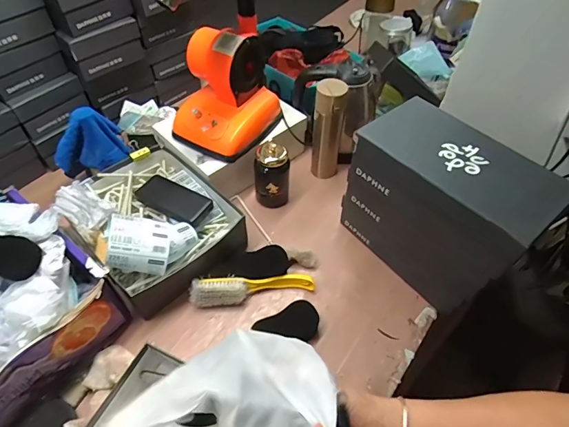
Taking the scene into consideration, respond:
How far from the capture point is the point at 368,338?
0.698 m

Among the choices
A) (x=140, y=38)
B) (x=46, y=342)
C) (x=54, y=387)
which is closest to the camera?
(x=46, y=342)

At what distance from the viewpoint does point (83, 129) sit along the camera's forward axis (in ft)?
2.638

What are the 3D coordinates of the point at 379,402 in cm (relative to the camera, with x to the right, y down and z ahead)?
(9.0, 18.1, 36.7)

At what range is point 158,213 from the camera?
2.635 ft

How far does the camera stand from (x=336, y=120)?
829 mm

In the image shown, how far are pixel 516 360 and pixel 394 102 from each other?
737mm

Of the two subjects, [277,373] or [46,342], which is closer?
[277,373]

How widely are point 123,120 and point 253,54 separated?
38.9 cm

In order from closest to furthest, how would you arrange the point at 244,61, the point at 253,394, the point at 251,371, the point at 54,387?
the point at 253,394 < the point at 251,371 < the point at 54,387 < the point at 244,61

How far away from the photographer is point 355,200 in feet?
2.459

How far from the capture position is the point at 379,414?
1.175 feet

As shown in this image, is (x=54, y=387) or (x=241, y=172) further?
(x=241, y=172)

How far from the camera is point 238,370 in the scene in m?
0.363

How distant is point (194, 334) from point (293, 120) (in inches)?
21.34

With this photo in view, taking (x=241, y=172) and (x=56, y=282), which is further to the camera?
(x=241, y=172)

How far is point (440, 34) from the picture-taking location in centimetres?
113.0

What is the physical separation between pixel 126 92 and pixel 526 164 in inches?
35.67

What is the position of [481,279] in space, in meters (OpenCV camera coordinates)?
(0.289, 0.097, 0.563)

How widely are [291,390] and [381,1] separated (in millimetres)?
1117

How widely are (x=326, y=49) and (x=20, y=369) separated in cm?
98.1

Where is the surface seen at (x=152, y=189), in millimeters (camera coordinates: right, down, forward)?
(-281, -51, 819)

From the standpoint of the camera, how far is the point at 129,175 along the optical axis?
852 mm
